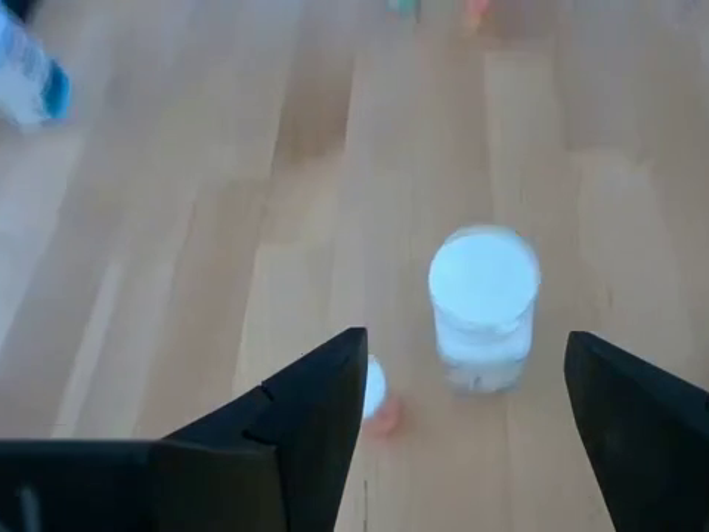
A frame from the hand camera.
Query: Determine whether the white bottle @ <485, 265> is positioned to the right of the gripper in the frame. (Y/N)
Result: Y
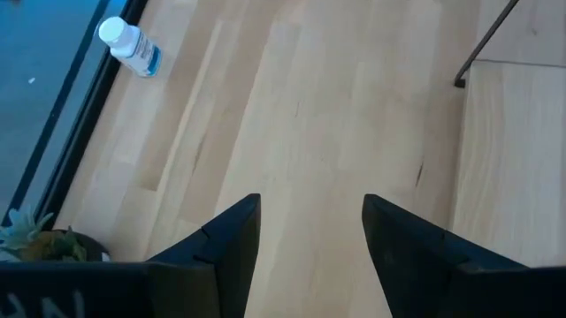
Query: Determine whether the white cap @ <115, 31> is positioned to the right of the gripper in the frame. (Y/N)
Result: N
